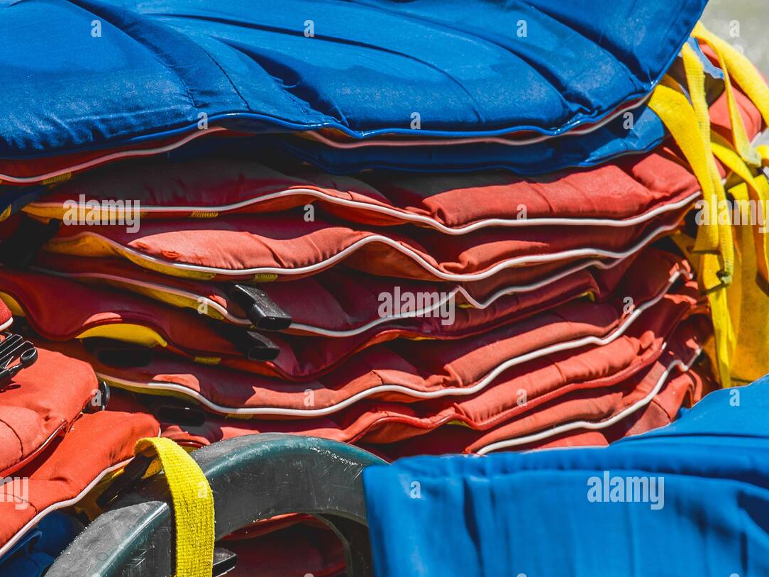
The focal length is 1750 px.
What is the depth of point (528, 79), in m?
1.616
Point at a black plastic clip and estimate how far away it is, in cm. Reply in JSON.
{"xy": [118, 353], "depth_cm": 141.5}
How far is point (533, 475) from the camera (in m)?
1.114
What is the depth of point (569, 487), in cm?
110.6
